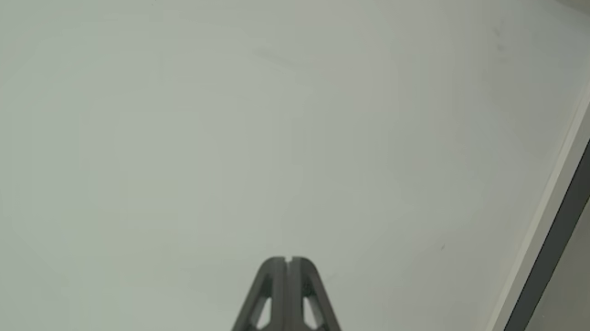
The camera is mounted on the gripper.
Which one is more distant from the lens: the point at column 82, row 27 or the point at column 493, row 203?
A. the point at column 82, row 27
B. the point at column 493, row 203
B. the point at column 493, row 203
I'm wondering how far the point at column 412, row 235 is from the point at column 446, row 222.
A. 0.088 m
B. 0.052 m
B. 0.052 m
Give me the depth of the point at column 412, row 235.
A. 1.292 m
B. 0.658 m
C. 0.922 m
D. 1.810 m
B. 0.658 m
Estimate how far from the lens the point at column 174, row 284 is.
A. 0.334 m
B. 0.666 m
B. 0.666 m
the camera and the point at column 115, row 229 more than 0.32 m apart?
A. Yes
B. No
A. Yes
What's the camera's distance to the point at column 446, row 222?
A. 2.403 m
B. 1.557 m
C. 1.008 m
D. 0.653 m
D. 0.653 m
